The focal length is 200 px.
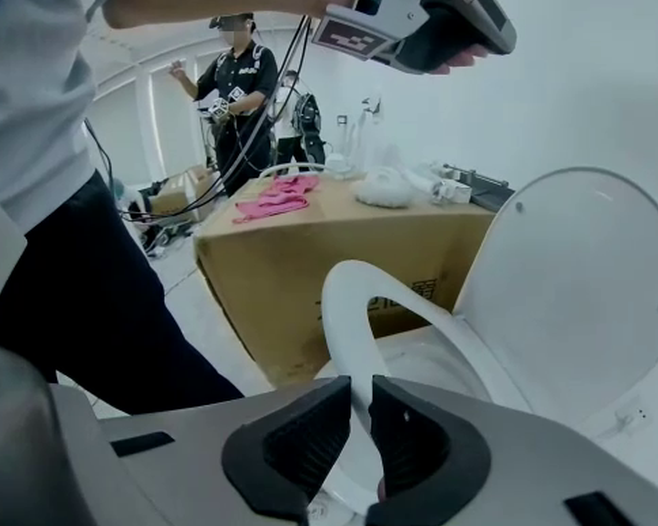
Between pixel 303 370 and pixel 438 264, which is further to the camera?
pixel 303 370

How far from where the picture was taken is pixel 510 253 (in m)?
0.29

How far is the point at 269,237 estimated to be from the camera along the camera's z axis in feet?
1.27

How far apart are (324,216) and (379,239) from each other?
0.413ft

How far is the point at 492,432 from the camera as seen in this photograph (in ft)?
0.14

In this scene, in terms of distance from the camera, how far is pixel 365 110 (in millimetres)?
1386

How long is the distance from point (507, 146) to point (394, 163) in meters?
0.83

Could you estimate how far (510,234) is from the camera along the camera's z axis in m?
0.29

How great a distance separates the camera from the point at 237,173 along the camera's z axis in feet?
4.07

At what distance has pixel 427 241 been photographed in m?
0.44

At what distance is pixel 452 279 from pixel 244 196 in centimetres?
64.0

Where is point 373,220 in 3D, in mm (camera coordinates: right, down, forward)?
(88, -86, 404)

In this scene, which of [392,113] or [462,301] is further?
[392,113]

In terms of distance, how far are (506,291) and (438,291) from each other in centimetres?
23.1

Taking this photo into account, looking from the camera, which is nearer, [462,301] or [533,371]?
[533,371]

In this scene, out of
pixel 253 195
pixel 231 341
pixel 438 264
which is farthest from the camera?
pixel 231 341

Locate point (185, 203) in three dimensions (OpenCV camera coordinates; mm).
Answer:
(-1704, -718, 2214)

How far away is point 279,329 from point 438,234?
18.14 inches

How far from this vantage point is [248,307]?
46.6 cm

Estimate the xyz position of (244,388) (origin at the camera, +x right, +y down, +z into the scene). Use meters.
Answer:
(-0.356, 0.495, 0.730)

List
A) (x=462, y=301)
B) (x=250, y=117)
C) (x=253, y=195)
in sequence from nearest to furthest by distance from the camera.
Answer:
(x=462, y=301)
(x=253, y=195)
(x=250, y=117)

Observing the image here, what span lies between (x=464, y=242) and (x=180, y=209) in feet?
9.25

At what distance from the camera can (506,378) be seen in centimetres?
27.5
